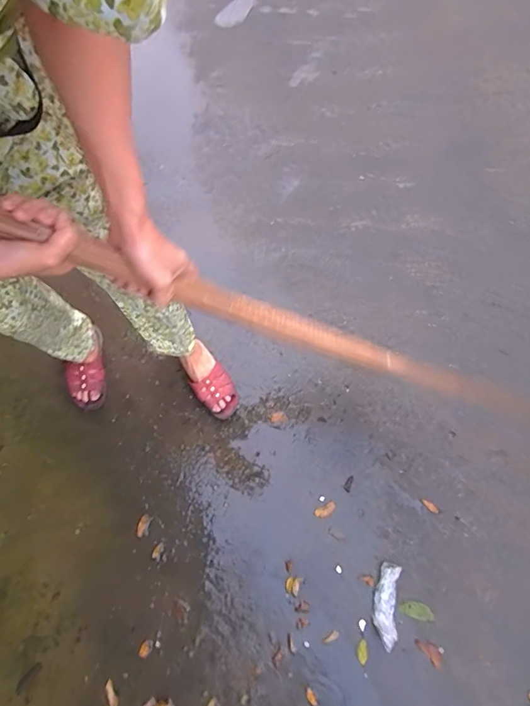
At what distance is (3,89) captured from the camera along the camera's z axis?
1.273ft

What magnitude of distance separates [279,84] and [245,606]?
5.231ft

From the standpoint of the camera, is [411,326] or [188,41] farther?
[188,41]

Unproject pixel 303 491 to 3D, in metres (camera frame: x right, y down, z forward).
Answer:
(0.098, 0.356, 1.097)

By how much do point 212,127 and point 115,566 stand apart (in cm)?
132.6

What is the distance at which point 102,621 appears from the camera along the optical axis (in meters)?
1.009

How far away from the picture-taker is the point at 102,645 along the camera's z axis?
3.261 ft

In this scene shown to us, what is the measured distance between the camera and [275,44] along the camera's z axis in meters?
1.513

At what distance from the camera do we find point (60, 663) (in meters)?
0.989

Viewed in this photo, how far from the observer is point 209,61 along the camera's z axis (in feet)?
4.890

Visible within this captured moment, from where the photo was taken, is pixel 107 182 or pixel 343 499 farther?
pixel 343 499

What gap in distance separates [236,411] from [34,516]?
568mm

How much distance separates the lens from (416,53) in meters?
1.565

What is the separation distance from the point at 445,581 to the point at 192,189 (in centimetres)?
129.8

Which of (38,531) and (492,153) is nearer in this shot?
(38,531)

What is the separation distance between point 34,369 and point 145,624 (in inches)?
28.60

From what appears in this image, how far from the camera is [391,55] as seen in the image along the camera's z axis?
1.515 meters

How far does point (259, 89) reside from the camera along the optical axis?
1.468 metres

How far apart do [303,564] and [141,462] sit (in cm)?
48.2

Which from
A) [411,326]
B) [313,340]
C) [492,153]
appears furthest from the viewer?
[492,153]

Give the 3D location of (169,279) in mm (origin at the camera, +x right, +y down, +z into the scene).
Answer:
(-109, -83, 485)

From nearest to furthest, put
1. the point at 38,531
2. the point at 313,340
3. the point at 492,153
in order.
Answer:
1. the point at 313,340
2. the point at 38,531
3. the point at 492,153

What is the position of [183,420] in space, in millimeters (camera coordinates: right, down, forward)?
(-216, 178, 1135)
